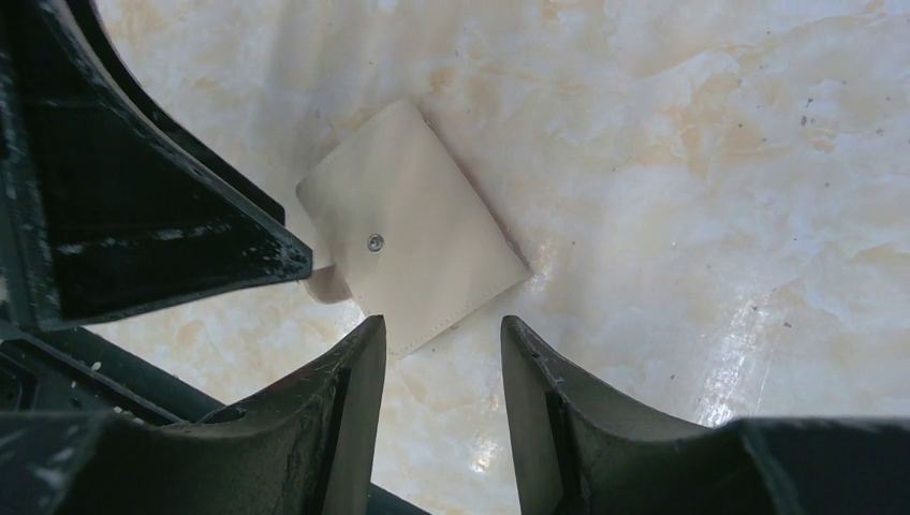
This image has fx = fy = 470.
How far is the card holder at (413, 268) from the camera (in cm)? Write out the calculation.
Actual span ≈ 10.3 cm
Edge pixels: (331, 152), (451, 325)
Span in pixels = √((451 − 331)² + (325 − 152)²) = 211 px
Depth = focal length × actual span ÷ span in pixels = 470 × 10.3 ÷ 211 = 22.9 cm
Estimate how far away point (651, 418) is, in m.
0.07
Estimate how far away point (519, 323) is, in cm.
13.2
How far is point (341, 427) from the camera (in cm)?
8.6
